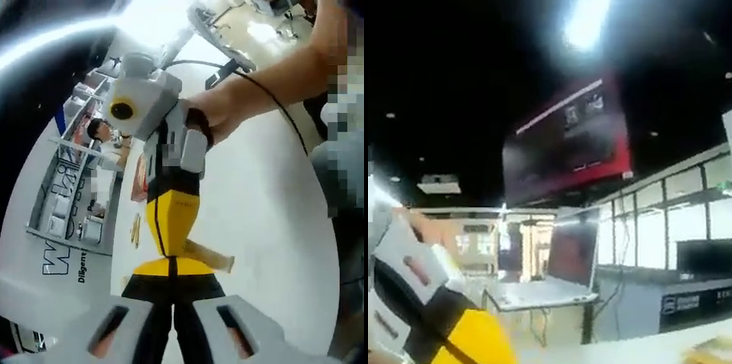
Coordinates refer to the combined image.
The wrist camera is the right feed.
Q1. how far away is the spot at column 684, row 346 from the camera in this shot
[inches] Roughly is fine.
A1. ~21 in

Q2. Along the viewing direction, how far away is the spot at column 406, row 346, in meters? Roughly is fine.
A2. ~0.13 m

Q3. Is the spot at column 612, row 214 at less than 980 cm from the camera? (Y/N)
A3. Y

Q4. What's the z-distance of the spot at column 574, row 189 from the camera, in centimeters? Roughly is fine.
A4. ~79 cm

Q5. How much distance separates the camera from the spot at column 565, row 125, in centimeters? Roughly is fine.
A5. ~84 cm

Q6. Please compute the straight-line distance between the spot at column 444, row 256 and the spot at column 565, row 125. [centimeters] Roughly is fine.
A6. ~74 cm

